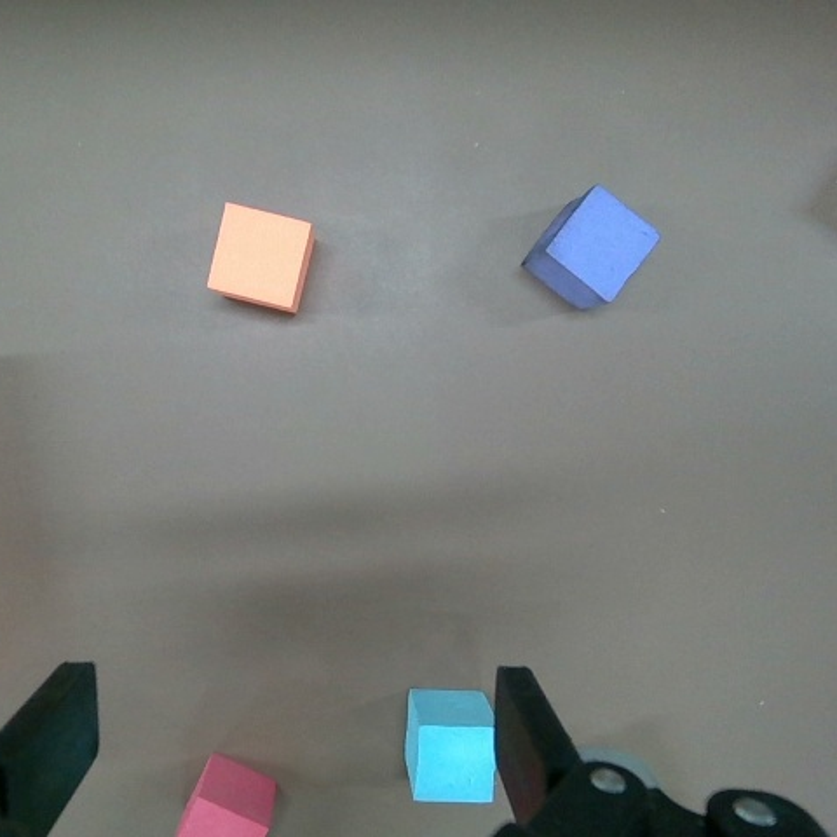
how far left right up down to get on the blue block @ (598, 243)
right: 7.2 inches, up: 6.3 inches
